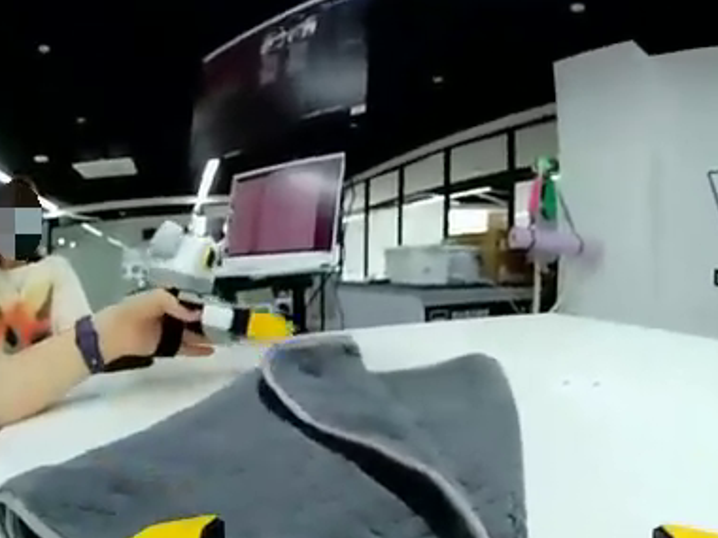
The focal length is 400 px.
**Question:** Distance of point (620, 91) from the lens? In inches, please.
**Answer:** 86.7 in

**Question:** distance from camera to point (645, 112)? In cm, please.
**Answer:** 208.1 cm

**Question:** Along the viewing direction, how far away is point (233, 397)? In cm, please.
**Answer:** 28.0 cm

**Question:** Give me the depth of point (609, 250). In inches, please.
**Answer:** 90.3 in

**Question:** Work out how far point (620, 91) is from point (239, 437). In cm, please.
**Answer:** 306.3 cm

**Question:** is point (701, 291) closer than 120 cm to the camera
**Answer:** no

